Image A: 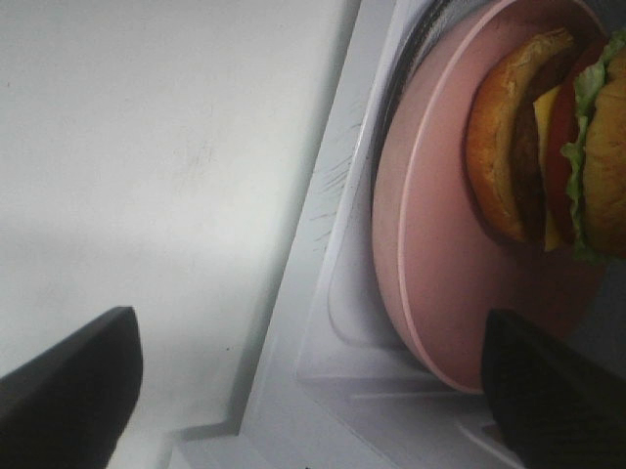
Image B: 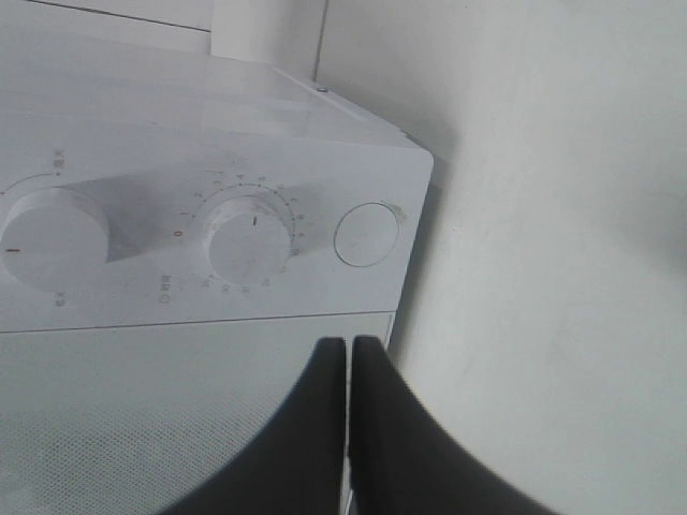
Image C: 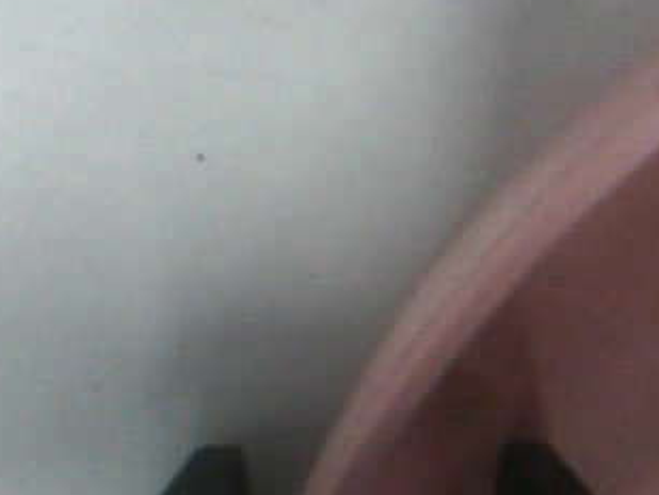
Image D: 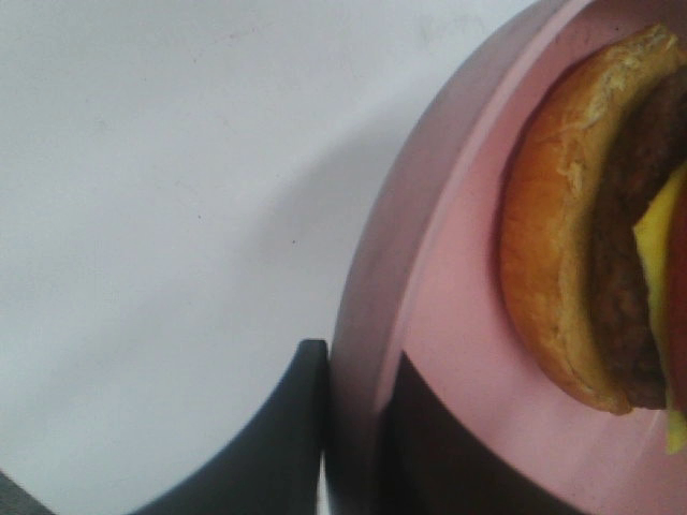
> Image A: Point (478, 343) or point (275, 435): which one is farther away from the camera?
point (478, 343)
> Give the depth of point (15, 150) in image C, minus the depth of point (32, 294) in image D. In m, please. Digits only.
-0.111
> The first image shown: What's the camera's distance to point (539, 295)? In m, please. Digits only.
0.303
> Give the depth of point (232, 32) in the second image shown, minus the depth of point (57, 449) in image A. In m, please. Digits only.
0.733
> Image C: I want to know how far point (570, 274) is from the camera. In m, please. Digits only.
0.103
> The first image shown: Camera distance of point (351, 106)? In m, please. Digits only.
0.225
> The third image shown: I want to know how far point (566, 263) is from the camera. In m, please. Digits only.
0.103
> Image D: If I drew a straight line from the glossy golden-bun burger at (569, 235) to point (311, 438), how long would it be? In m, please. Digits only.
0.079
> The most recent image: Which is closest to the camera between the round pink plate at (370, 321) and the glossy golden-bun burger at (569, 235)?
round pink plate
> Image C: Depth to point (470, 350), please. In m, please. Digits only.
0.105
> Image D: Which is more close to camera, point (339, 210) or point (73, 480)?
point (73, 480)
